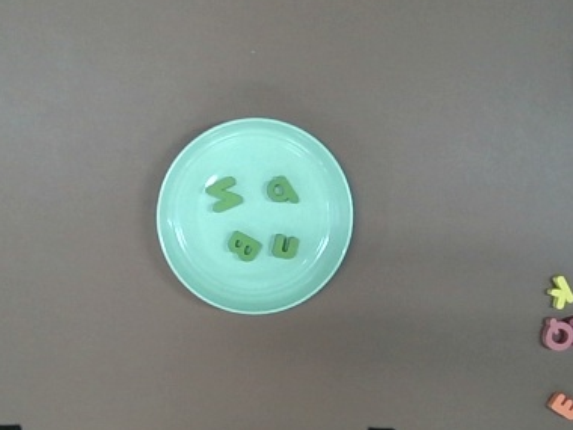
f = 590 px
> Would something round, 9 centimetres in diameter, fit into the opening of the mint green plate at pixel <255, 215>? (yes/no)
Yes.
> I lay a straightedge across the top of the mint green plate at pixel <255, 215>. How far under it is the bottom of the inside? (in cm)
2 centimetres.
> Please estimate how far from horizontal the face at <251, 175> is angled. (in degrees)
1 degree.
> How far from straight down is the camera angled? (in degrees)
9 degrees.
